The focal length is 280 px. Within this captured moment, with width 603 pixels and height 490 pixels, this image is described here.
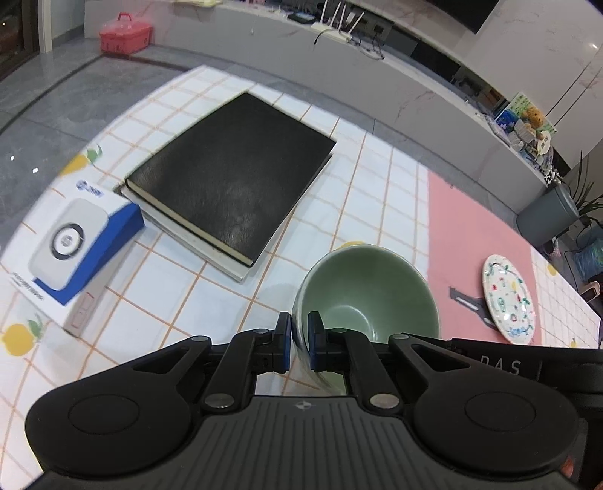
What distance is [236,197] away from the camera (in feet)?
0.775

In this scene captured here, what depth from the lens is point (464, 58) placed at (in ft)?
3.350

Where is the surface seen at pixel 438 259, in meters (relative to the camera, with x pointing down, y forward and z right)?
(0.008, 0.321, 0.168)

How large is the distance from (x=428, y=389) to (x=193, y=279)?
0.197m

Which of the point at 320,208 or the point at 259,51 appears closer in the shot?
the point at 320,208

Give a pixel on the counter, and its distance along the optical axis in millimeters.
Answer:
[381, 196], 341 millimeters

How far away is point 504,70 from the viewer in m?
0.965

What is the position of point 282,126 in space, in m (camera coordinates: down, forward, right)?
(-0.146, 0.305, -0.024)

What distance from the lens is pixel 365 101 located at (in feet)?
3.904

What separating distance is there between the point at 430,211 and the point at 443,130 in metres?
1.115

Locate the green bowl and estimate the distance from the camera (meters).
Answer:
[368,290], 0.192 meters

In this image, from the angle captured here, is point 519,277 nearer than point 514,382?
No

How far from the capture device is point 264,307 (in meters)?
0.224

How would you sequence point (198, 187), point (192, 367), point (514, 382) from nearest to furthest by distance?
point (514, 382) → point (192, 367) → point (198, 187)

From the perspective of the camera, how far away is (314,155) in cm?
30.1

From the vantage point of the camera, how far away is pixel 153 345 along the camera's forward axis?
0.180 meters

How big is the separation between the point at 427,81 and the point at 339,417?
1486 millimetres

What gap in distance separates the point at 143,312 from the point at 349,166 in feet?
0.952

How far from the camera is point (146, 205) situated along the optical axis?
0.215 meters
